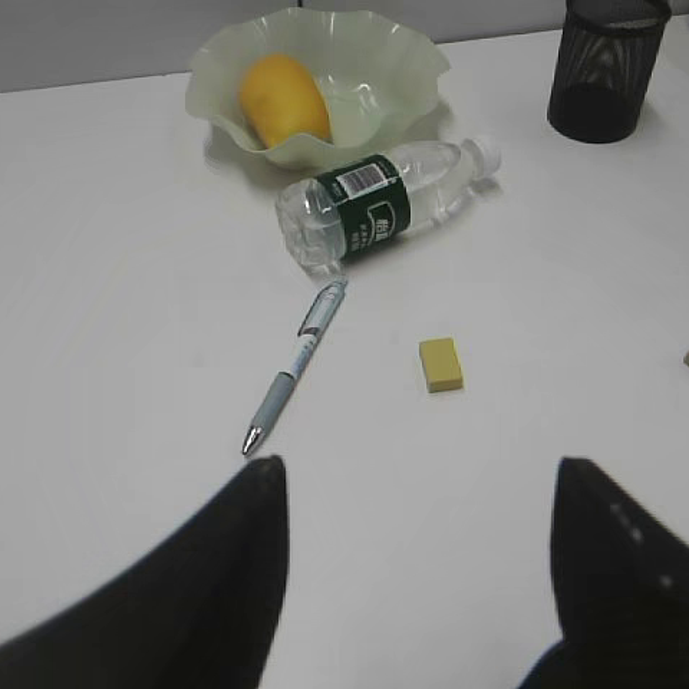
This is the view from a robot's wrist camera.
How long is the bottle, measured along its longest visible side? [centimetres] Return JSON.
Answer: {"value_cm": 17.4}
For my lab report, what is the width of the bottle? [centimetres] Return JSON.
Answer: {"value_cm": 5.4}
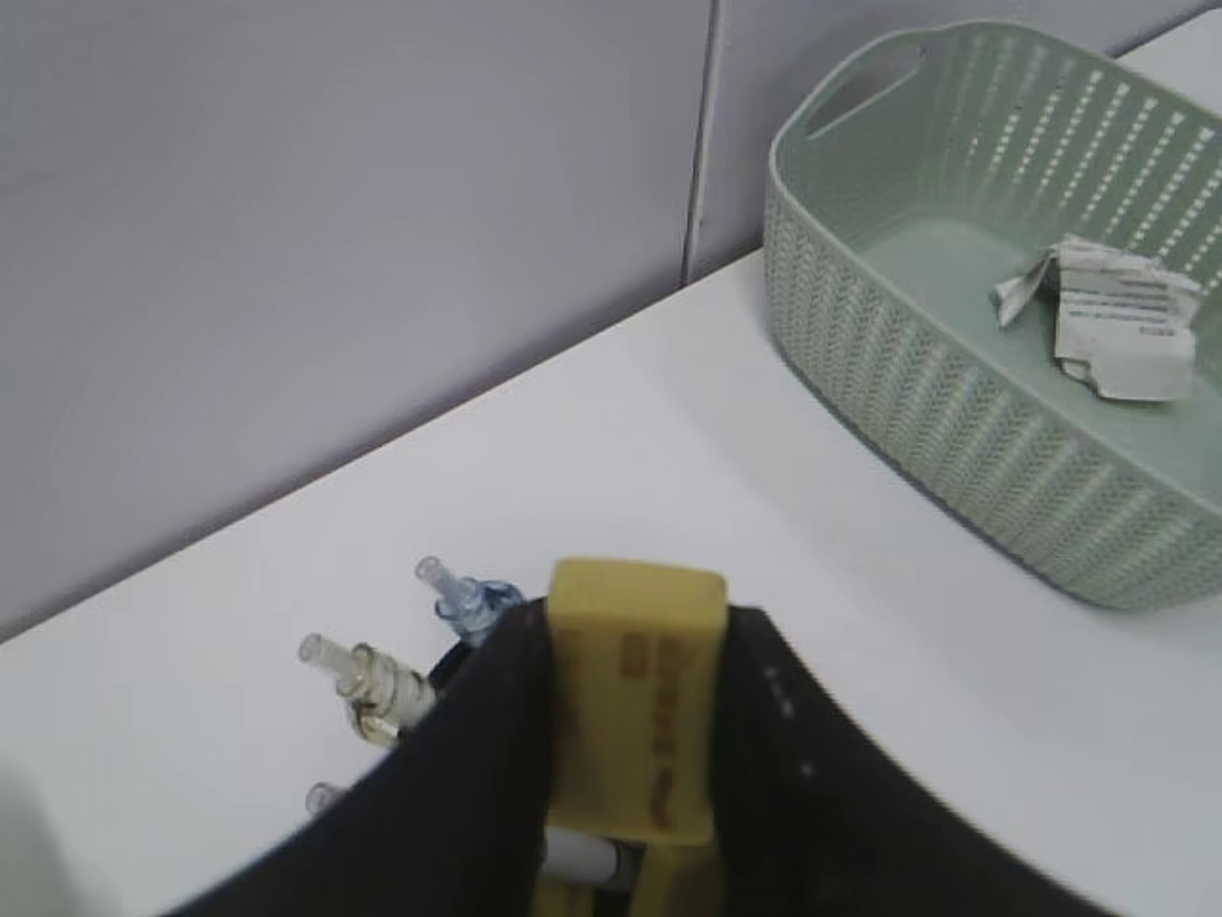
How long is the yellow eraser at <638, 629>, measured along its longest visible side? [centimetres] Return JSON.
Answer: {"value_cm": 3.2}
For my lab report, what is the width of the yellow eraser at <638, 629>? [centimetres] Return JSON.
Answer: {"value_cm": 1.8}
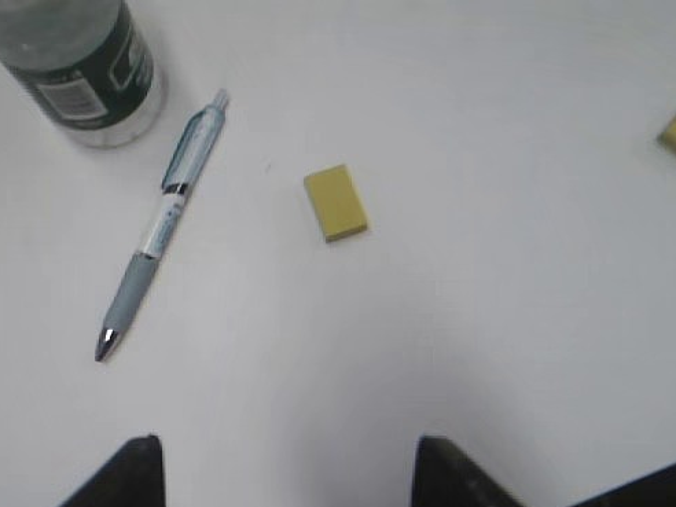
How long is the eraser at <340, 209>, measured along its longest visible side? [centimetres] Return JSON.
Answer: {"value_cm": 3.3}
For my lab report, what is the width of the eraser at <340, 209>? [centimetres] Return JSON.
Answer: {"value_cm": 2.1}
